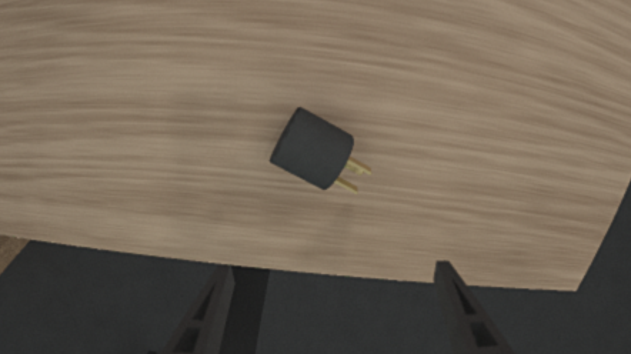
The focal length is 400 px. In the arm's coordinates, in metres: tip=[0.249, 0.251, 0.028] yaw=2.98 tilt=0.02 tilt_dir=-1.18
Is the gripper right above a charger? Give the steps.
Charger: pixel (316, 152)
Where the gripper would land: (333, 182)
Error right in the picture ≈ -0.008 m
Error up in the picture ≈ 0.016 m
Picture right, in the arm's axes = (cos(yaw), sin(yaw)) = (cos(2.98), sin(2.98)) = (-0.987, 0.161)
Picture up, in the arm's axes = (-sin(yaw), cos(yaw)) = (-0.161, -0.987)
Move = error right · picture right + error up · picture up = -0.008 · (-0.987, 0.161) + 0.016 · (-0.161, -0.987) = (0.005, -0.017) m
Target = tip + move = (0.249, 0.251) + (0.005, -0.017) = (0.254, 0.234) m
Length of the move = √(0.005² + (-0.017)²) = 0.018 m
Lined up (within 0.02 m)? 0.018 < 0.02, so yes
